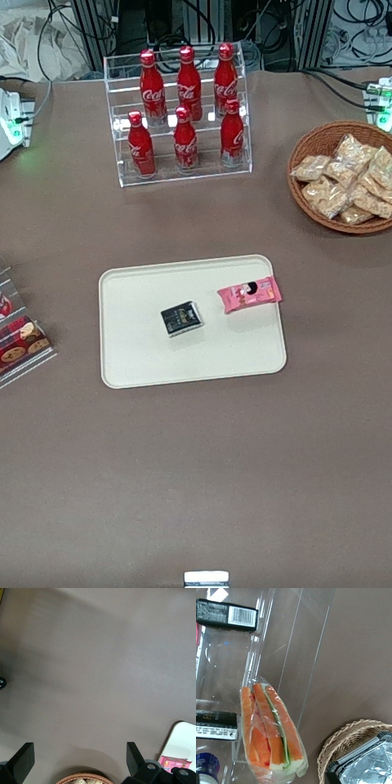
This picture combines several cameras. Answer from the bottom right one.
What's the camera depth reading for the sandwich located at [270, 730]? 0.212 meters
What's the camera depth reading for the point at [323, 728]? 0.485 meters
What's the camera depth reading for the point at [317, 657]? 0.447 meters
